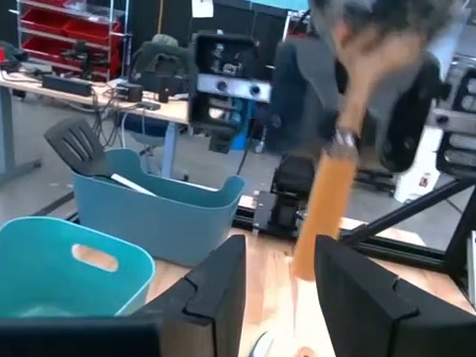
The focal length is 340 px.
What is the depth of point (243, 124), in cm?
20.8
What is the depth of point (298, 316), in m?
0.497
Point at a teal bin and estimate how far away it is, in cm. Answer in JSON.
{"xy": [176, 222], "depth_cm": 51.3}
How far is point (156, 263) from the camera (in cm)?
54.7
